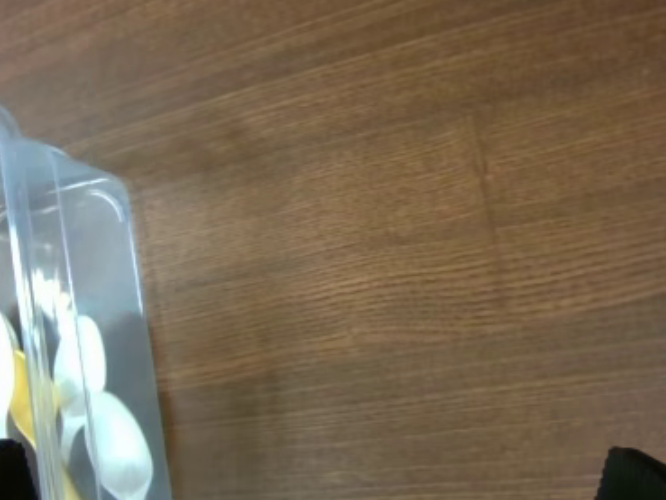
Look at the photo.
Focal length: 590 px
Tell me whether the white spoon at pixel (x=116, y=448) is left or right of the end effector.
left
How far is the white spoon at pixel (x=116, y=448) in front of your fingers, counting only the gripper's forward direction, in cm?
16.4
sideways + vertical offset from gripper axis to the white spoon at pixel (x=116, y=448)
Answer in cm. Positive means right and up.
(-10.5, -14.7)
